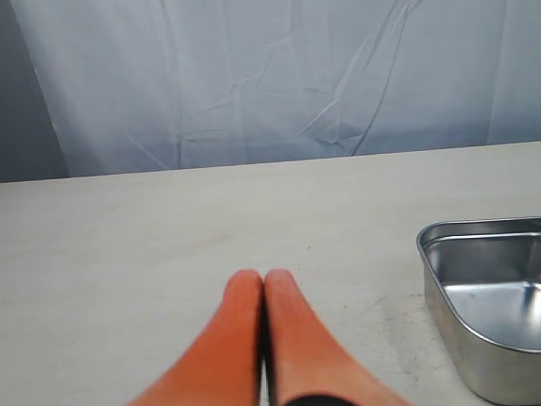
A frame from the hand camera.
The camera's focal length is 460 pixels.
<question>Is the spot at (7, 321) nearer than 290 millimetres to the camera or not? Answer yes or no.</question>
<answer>No.</answer>
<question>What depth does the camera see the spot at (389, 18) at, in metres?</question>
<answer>0.683 metres.</answer>
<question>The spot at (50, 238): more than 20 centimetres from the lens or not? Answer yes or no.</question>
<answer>Yes.</answer>
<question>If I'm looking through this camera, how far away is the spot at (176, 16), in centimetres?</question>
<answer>67.0 centimetres.</answer>
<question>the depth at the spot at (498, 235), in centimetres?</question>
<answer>42.6 centimetres.</answer>
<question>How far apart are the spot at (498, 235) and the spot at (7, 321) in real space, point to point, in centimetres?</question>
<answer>45.4 centimetres.</answer>
